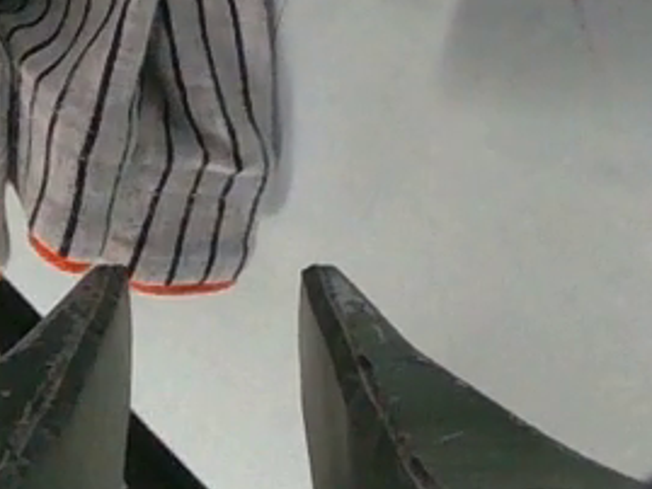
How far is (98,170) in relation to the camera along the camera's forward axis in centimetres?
16.2

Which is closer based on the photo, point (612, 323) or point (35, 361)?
point (35, 361)

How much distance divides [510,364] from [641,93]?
2.18 inches

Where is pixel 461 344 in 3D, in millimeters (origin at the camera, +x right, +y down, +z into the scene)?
(22, 16, 179)

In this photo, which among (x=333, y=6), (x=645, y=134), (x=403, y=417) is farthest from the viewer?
(x=333, y=6)

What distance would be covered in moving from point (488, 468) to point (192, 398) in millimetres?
177

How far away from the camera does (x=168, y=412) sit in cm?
26.1

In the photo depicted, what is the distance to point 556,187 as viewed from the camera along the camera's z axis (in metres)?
0.150

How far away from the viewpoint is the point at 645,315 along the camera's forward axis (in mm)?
151

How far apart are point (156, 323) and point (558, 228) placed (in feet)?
0.386

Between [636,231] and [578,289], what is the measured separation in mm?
15

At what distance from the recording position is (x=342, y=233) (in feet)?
0.604

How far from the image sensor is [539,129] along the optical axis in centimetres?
14.7

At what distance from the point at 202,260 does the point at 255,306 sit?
30 mm

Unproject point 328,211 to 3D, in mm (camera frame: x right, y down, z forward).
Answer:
(0, -6, 184)

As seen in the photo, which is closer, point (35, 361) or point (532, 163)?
point (35, 361)

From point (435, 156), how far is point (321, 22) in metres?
0.028

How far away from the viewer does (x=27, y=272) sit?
0.917 ft

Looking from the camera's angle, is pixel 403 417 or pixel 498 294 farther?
pixel 498 294

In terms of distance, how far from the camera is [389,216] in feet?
0.572

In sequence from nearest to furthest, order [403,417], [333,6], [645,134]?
[403,417], [645,134], [333,6]

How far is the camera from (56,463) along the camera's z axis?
3.14 inches

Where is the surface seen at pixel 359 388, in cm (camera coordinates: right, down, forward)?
(0.3, 1.3, 9.8)
